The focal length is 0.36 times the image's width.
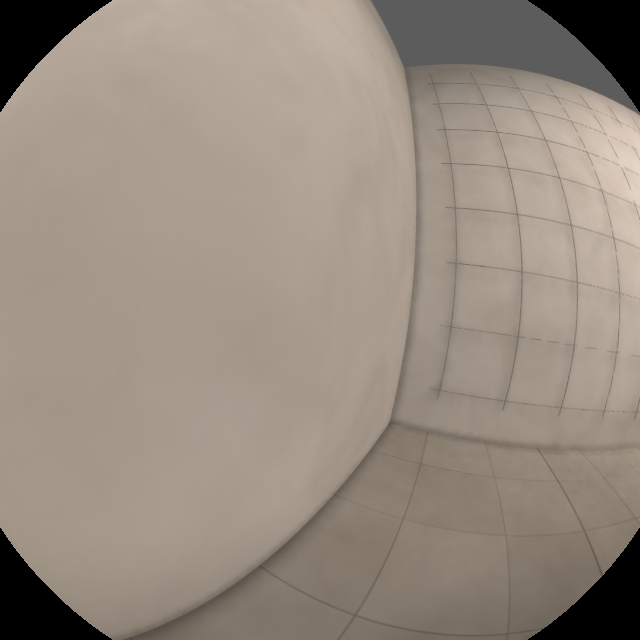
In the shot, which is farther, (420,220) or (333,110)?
(420,220)

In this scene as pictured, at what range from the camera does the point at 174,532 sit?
125mm

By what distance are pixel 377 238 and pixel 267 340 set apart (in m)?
0.381

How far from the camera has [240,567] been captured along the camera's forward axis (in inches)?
7.86

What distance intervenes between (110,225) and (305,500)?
19.88 inches

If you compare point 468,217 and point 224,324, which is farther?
point 468,217

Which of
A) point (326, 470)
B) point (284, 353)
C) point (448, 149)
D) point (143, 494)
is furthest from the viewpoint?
point (448, 149)

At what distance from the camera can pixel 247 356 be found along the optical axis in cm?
21.0

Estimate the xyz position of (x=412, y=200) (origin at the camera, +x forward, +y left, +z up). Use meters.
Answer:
(0.890, -0.421, 0.543)

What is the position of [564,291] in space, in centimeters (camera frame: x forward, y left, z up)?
(60.6, -110.2, 12.8)

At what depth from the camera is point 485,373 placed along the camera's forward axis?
2.644ft

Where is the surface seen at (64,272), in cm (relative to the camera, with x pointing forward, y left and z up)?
(6.9, 14.3, 2.7)

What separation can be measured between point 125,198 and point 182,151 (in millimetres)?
57

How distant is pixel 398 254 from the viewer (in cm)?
69.0

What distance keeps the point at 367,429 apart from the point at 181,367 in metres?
0.642

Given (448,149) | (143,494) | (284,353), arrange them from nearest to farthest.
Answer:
1. (143,494)
2. (284,353)
3. (448,149)

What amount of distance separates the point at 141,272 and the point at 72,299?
5.1cm

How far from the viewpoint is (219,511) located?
0.179m

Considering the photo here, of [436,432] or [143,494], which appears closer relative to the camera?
[143,494]

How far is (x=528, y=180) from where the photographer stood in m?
0.664

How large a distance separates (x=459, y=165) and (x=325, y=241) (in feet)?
3.795

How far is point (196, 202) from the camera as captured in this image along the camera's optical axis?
13.9 centimetres

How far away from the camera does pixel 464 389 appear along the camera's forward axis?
2.788 ft
